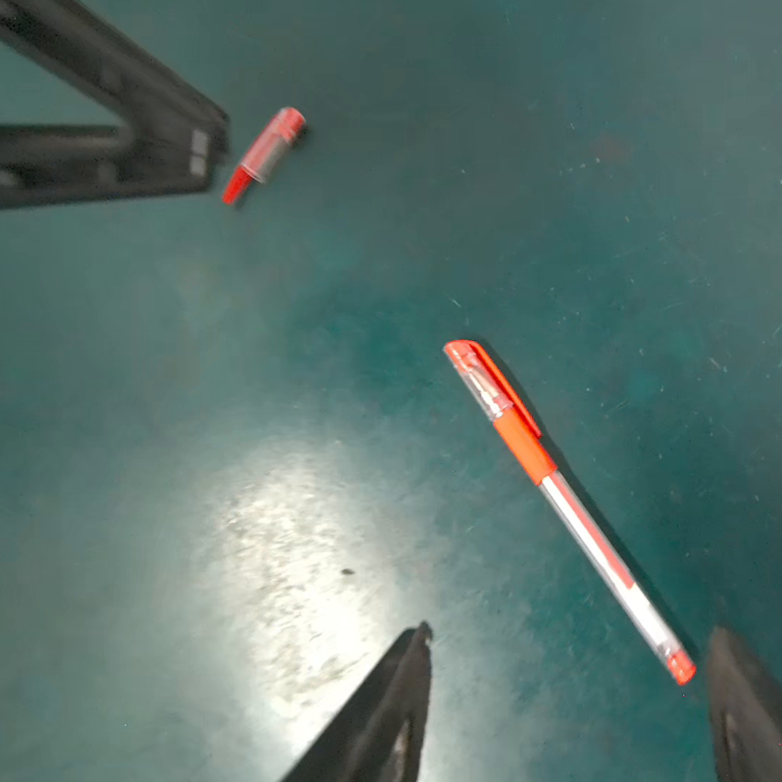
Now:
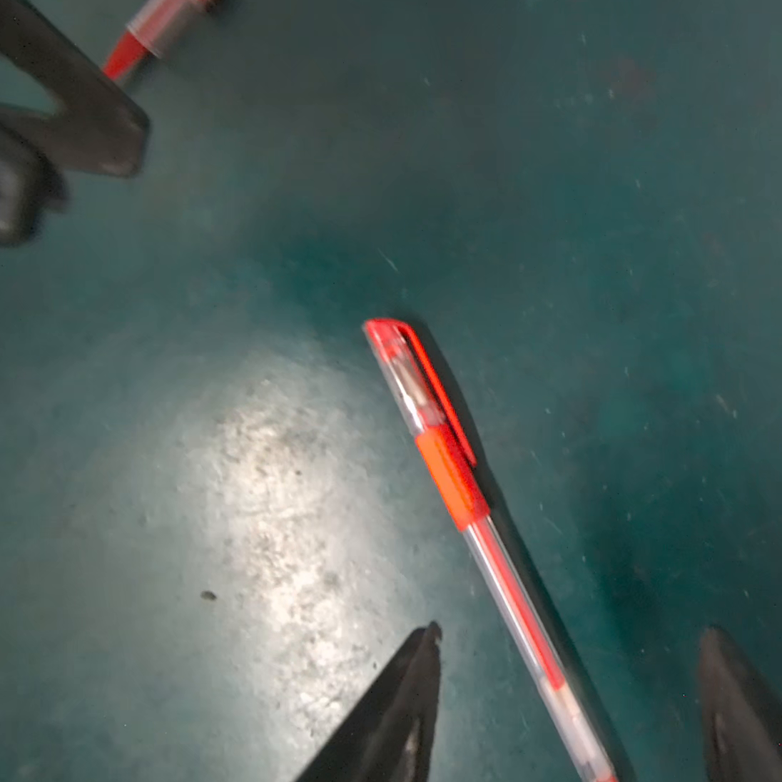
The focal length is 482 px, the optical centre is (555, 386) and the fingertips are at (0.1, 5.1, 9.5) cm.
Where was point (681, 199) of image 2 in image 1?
[660, 224]
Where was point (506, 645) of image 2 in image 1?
[584, 568]
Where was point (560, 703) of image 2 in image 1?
[633, 599]
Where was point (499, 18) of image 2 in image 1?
[508, 118]
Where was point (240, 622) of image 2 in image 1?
[373, 589]
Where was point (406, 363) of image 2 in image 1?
[479, 369]
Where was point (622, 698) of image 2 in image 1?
[678, 592]
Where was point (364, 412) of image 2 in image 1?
[449, 414]
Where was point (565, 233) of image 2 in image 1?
[580, 261]
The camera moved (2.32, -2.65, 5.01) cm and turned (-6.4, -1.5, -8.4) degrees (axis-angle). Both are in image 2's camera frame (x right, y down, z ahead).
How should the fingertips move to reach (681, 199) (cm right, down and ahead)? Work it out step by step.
Match in image 1: (660, 224)
Lens distortion: small, but non-square pixels can throw off triangulation
Depth by eye ≈ 16.3 cm
Right of the camera ≈ 4.2 cm
Down from the camera ≈ -5.9 cm
Offset = (right, down, depth) − fingertips = (4.2, -5.9, 16.3) − (0.1, 5.1, 9.5) = (4.1, -11.0, 6.8) cm
If I closed now, would that point be between the fingertips? no
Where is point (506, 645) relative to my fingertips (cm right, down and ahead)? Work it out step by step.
Match in image 1: (584, 568)
Lens distortion: small
With the camera's turn undone = (584, 568) rotated by (6.4, 1.5, 8.4) degrees = (573, 512)
Shift in y = 512 − 645 = -133 px
Pixels from centre = 512 − 386 = 126 px
Depth = (focal length × move down − pixels from centre × move ahead) ÷ shift = (482 × (-2.65) − 126 × 5.01) ÷ (-133) = (-1277.3 − 631.26) ÷ (-133) = -1908.56 ÷ (-133) = 14.4 cm
Right of the camera ≈ -1.5 cm
Down from the camera ≈ 7.2 cm
Offset = (right, down, depth) − fingertips = (-1.5, 7.2, 14.4) − (0.1, 5.1, 9.5) = (-1.6, 2.1, 4.9) cm
If I closed now, would that point be between the fingertips? no
